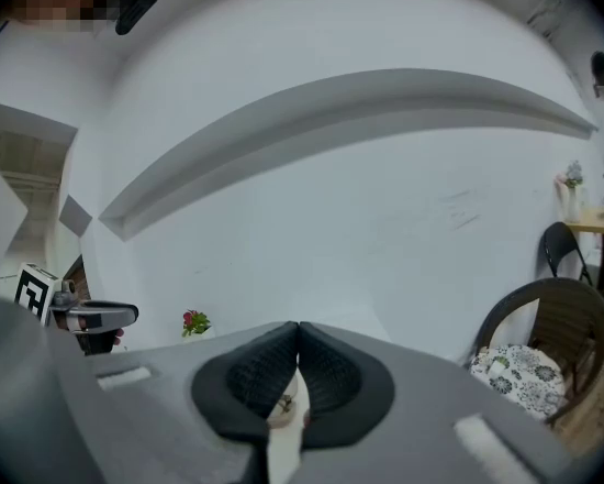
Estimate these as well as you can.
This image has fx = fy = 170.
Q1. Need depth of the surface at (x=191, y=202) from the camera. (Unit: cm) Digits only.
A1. 61.5

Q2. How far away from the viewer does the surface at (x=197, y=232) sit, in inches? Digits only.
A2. 24.4

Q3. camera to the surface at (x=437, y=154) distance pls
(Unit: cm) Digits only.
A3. 46.8

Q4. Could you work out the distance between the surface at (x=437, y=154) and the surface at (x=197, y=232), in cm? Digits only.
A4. 98.9

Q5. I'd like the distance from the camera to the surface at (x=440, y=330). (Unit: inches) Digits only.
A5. 20.0

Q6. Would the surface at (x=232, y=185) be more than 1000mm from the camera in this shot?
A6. No

